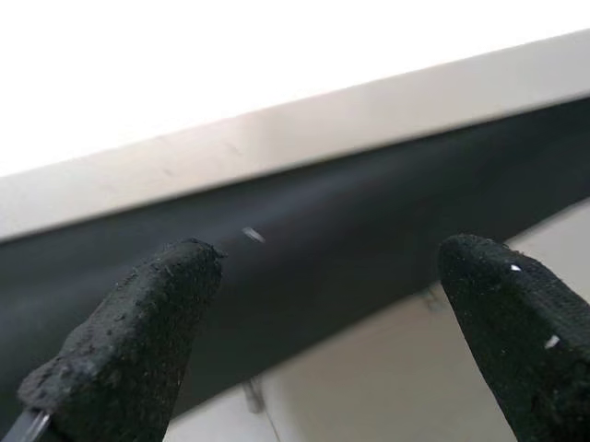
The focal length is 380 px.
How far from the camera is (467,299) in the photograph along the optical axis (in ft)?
0.285

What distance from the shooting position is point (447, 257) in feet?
0.317

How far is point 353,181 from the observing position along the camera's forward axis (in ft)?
0.546

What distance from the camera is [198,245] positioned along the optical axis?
0.094 meters

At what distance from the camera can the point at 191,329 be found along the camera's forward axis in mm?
84

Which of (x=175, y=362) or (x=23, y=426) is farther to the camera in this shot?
(x=175, y=362)

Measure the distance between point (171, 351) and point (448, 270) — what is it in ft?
0.223

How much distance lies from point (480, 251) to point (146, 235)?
0.117m

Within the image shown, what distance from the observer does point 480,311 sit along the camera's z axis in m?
0.081

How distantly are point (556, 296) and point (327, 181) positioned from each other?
0.110 m

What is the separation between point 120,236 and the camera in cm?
14.6

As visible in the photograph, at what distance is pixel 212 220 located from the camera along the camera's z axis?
0.515 feet

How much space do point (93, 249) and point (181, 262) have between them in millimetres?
81

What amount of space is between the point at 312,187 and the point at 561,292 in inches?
4.32

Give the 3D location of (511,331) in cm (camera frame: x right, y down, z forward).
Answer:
(4.0, 2.1, 7.0)

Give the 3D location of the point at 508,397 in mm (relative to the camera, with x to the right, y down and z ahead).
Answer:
(40, 34, 72)

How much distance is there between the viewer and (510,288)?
7.0 centimetres

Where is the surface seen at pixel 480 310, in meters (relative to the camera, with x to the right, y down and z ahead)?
(0.039, 0.020, 0.081)

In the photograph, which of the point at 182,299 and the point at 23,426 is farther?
the point at 182,299

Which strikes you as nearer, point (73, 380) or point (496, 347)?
point (73, 380)
